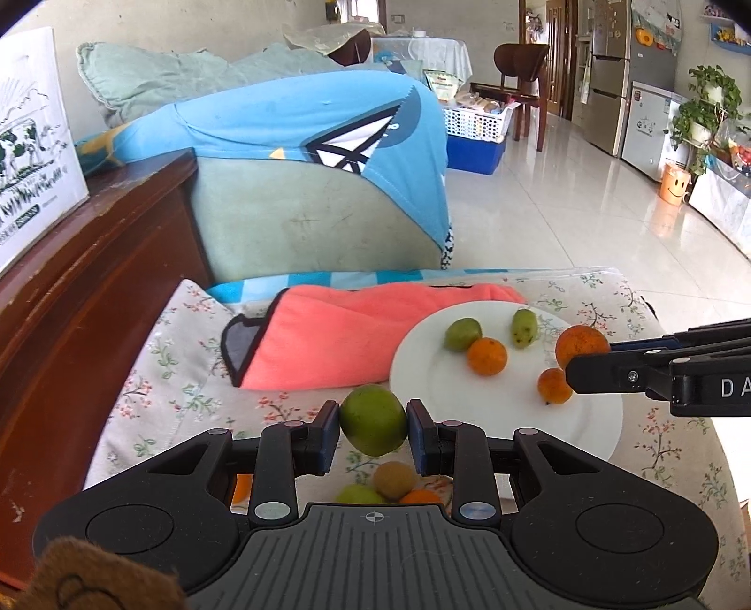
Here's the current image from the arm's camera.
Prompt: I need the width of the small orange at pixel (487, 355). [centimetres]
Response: 3.4 cm

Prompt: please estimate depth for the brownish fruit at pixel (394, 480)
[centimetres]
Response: 21.1 cm

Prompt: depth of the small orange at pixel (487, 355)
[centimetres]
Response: 28.1 cm

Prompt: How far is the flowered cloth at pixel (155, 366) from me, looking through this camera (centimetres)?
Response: 28.0 cm

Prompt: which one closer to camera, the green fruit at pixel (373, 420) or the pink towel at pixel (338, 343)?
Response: the green fruit

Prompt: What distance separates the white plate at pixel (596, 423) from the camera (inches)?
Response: 9.5 in

